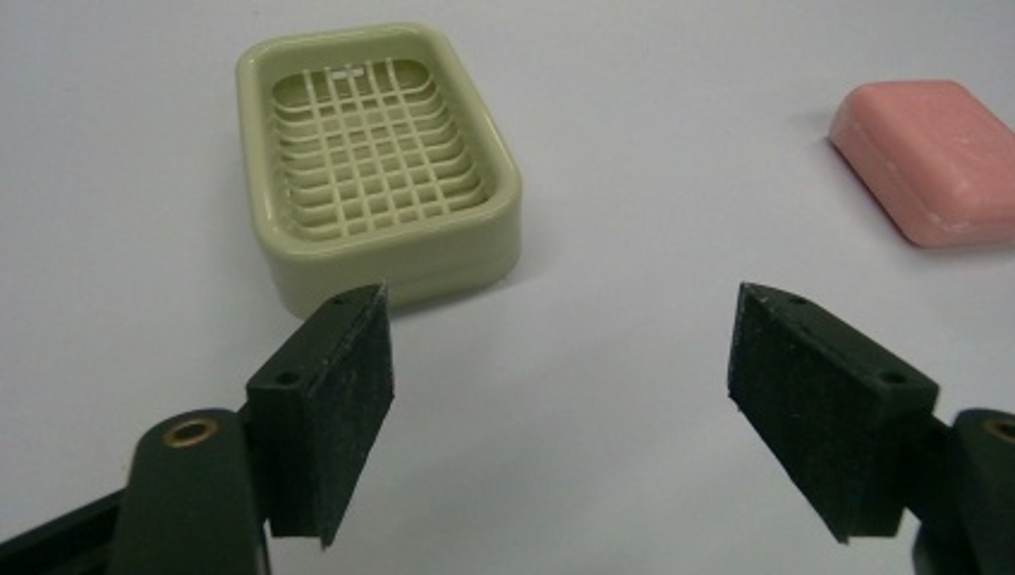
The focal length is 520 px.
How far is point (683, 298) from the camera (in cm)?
18.3
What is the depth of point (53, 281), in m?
0.173
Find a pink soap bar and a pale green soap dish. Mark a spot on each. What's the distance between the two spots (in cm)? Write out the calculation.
Pink soap bar: at (925, 144), depth: about 19.9 cm
Pale green soap dish: at (386, 180), depth: about 18.6 cm
Gap in the image plane: about 20.6 cm
Depth gap = 19.9 - 18.6 = 1.3 cm
Distance = sqrt(gap in the image plane^2 + depth gap^2) = sqrt(20.6^2 + 1.3^2) = 20.6 cm
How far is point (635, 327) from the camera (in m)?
0.175
